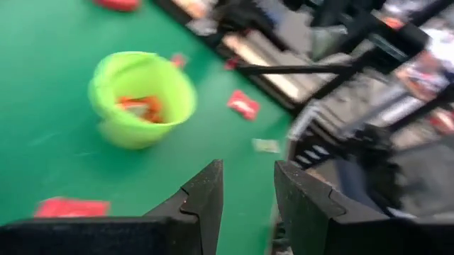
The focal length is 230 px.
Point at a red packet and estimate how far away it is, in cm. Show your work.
Pixel: (245, 105)
Edge pixels: (231, 96), (256, 114)
Apparent size = sqrt((256 - 231)^2 + (114 - 96)^2) = 31 px
True size ≈ 9.0 cm
Depth = focal length * true size / apparent size = 230 * 9.0 / 31 = 66.8 cm
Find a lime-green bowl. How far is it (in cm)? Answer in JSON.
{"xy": [136, 74], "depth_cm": 41.4}
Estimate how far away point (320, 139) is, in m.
0.809
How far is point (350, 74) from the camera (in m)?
0.632
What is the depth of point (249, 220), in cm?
47.8
